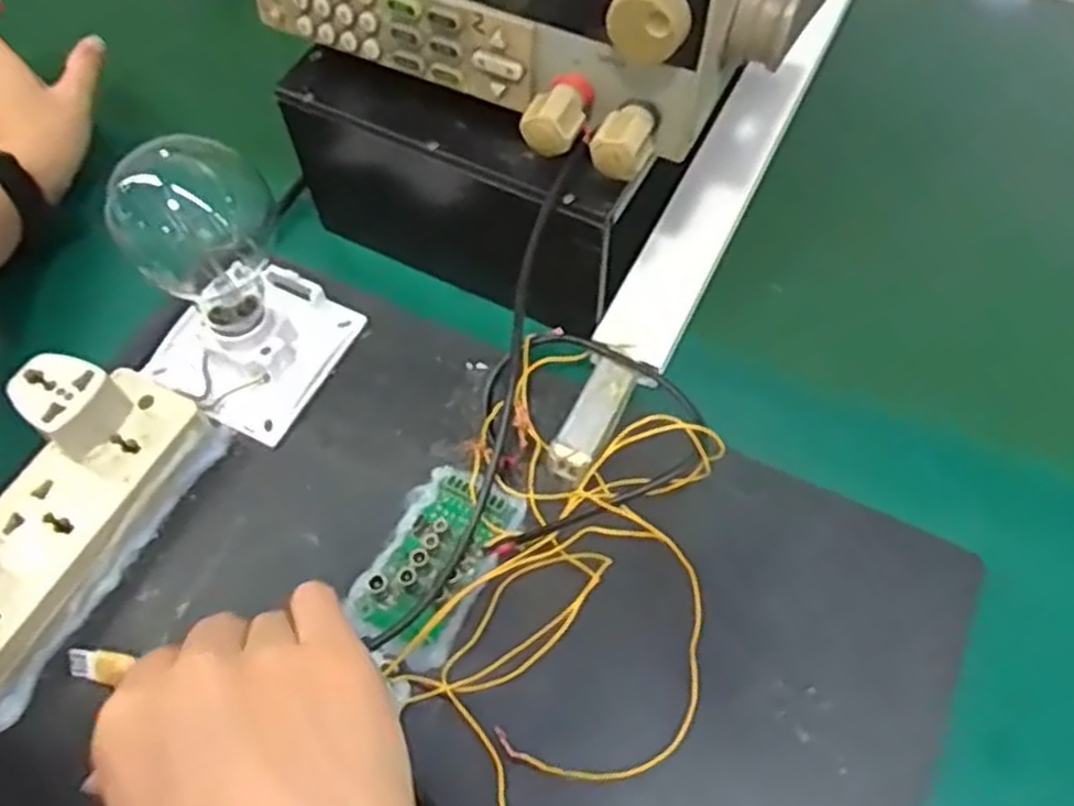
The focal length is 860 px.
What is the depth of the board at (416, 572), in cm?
39.6
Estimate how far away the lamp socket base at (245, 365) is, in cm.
45.4
